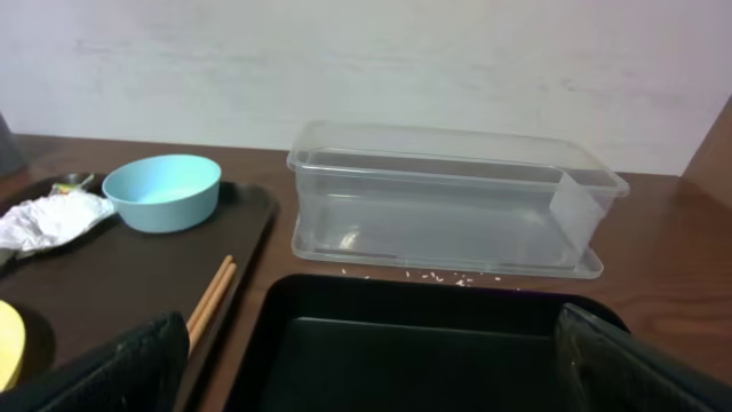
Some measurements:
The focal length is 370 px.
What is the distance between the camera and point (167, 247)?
roughly 38.2 cm
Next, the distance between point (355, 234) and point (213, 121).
roughly 34.3 cm
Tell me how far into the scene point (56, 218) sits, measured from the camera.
roughly 36.8 cm
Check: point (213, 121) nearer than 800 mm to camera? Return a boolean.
true
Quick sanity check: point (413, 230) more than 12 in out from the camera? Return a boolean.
true
